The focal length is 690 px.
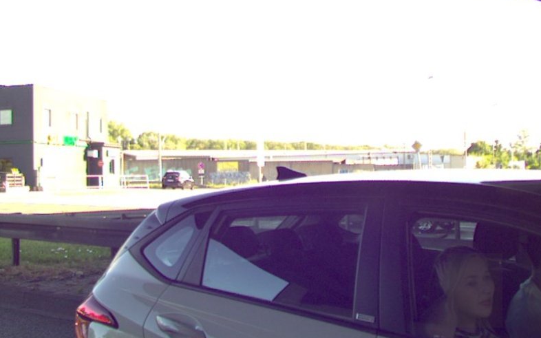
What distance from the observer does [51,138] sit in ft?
161

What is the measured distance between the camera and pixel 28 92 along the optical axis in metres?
47.5

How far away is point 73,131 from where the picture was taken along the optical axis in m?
52.5

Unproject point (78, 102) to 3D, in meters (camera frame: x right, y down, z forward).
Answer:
(-15.02, -5.02, 53.18)

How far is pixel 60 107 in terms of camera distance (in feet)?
167

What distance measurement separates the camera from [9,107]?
157 ft

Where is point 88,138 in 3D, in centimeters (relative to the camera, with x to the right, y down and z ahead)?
(-1462, -240, 5447)

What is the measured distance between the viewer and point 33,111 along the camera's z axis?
1870 inches

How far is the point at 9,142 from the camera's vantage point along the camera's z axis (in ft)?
157

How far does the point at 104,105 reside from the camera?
188 feet

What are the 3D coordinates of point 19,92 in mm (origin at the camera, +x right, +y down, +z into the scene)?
(-17627, -5208, 47527)

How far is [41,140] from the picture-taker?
4825 centimetres
